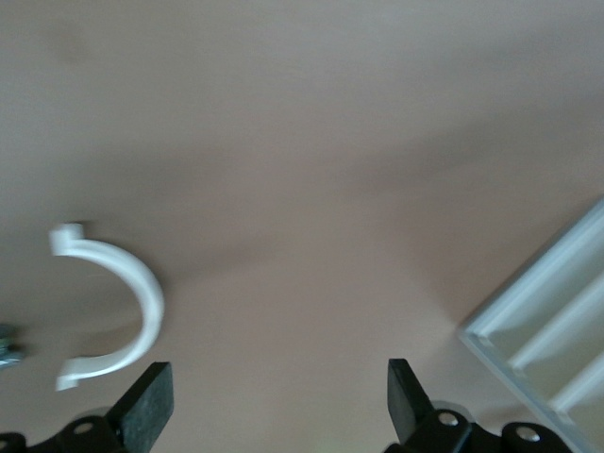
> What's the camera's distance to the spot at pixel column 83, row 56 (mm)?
I'd estimate 316 mm.
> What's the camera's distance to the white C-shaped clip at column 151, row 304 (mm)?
I'd estimate 404 mm.
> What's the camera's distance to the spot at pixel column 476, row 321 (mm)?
I'd estimate 506 mm.
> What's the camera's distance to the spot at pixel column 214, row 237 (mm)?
I'd estimate 402 mm.
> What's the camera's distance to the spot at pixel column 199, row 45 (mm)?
I'd estimate 331 mm.
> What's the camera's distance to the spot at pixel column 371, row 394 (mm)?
I'd estimate 542 mm.
